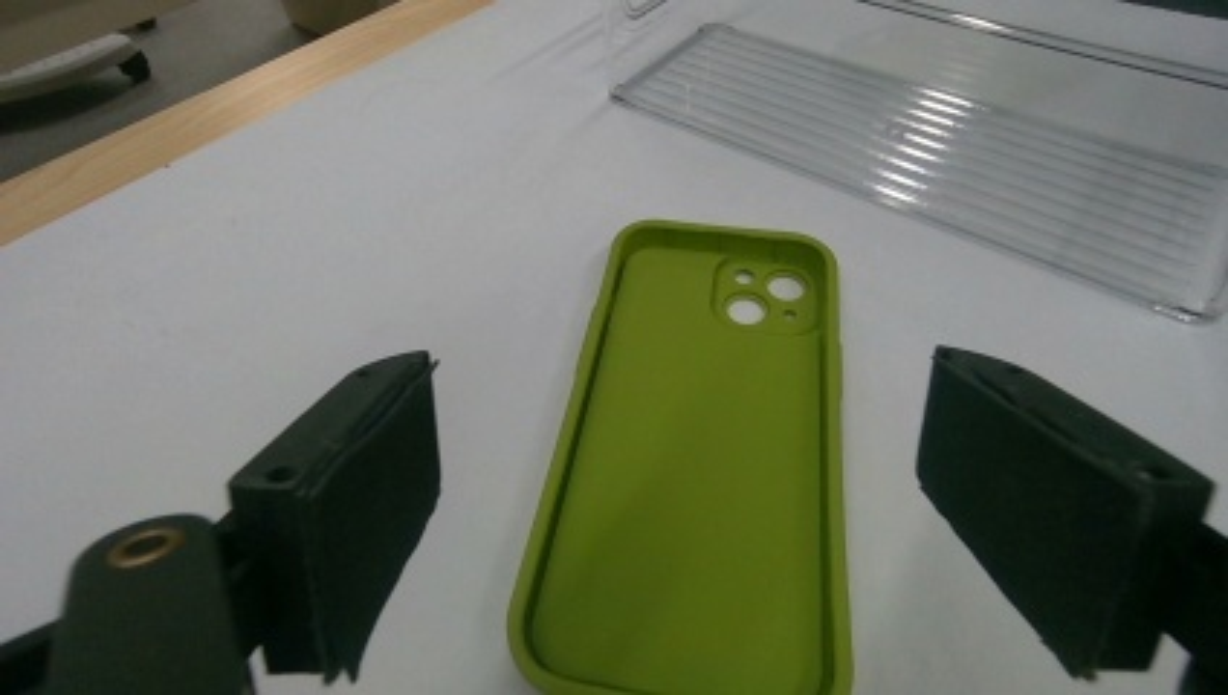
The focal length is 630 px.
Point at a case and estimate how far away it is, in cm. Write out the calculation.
Location: (696, 479)
Endpoints: (554, 457), (838, 457)
Span in pixels = 838 - 554 = 284 px
True span: about 7.7 cm
Distance = focal length * true span / span in pixels = 630 * 7.7 / 284 = 17.1 cm
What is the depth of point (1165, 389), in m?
0.184
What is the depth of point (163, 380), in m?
0.203
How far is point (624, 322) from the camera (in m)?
0.208
